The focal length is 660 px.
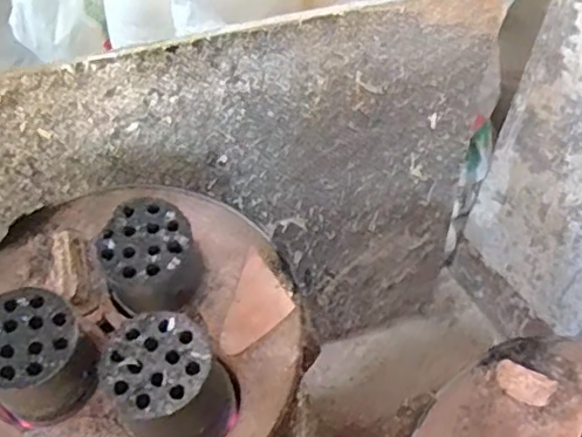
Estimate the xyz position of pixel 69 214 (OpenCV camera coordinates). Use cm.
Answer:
(-25.7, -0.4, 76.4)

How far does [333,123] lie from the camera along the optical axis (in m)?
0.994

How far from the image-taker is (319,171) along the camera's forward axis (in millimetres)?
1067

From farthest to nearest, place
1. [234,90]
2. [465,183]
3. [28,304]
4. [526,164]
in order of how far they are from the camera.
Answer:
[465,183], [526,164], [234,90], [28,304]

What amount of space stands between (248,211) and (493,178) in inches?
18.84

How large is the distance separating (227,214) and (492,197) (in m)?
0.703

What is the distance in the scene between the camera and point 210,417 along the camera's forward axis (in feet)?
2.108

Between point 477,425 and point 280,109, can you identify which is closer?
point 477,425

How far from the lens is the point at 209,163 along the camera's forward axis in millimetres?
999

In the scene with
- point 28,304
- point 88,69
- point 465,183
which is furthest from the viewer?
point 465,183

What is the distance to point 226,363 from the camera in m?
0.666

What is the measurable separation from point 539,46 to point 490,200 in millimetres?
396

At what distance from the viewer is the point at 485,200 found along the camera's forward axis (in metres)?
1.318

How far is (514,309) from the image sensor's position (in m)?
1.407

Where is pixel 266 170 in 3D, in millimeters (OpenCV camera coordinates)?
(-39, -75, 1039)

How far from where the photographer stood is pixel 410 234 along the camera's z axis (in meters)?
1.280

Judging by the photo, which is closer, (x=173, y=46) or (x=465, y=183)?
(x=173, y=46)

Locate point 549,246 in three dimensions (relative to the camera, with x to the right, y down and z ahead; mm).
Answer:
(461, 50, 1201)

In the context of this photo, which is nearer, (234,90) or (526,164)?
(234,90)

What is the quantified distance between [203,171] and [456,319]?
2.736ft

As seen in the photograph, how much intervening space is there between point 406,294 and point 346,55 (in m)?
0.698

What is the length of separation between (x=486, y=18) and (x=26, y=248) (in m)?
0.659

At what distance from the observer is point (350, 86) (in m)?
0.943
